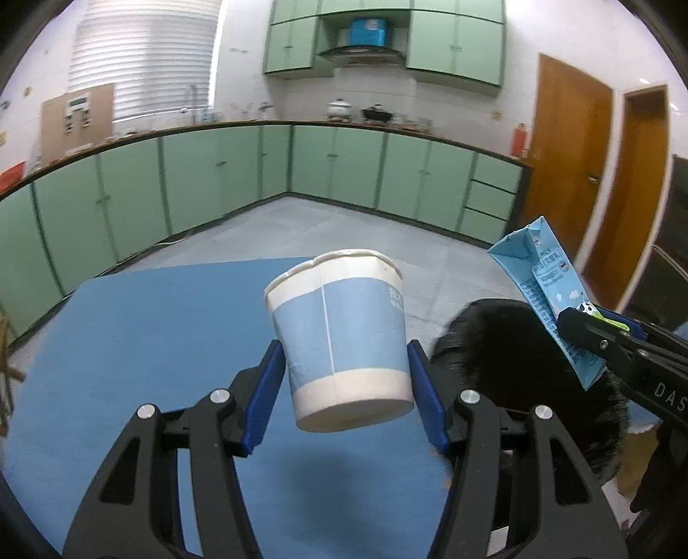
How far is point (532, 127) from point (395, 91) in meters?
1.389

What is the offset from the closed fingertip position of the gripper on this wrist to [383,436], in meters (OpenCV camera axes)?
(0.034, 0.105, 0.078)

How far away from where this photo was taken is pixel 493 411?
2.42 inches

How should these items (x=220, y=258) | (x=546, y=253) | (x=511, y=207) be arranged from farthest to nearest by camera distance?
(x=511, y=207) → (x=220, y=258) → (x=546, y=253)

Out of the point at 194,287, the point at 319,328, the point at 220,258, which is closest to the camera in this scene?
the point at 319,328

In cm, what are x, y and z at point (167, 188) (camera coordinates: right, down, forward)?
(-115.2, -59.5, 133.3)

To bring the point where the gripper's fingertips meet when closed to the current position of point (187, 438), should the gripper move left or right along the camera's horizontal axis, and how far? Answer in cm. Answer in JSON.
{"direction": "left", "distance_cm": 4.6}

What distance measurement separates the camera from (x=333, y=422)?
0.090 meters

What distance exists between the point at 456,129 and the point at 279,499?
2.711 metres

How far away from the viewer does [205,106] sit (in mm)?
1745

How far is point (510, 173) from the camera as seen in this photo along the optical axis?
159.0 centimetres

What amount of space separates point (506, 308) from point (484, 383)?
0.151 m

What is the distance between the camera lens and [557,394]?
0.334 metres

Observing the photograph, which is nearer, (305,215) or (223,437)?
(223,437)

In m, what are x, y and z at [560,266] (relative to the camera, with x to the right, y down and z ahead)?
(0.144, -0.010, 0.135)

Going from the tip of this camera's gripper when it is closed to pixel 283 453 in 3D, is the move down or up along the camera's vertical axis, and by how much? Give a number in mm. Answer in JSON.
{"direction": "down", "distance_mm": 112}

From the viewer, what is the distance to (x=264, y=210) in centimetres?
217.7

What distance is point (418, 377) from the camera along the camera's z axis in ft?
0.288

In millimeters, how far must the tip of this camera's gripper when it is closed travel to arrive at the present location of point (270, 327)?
206

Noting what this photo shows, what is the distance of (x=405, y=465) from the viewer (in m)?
0.183

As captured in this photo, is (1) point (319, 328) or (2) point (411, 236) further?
(2) point (411, 236)

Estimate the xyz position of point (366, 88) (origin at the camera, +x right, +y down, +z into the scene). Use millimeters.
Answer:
(199, -1985, 2189)

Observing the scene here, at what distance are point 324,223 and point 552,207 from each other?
7.224 feet

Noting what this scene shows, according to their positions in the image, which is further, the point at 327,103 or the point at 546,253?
the point at 327,103

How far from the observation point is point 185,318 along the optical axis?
0.303 metres

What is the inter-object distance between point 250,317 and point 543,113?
281.1 cm

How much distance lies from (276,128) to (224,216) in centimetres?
91.2
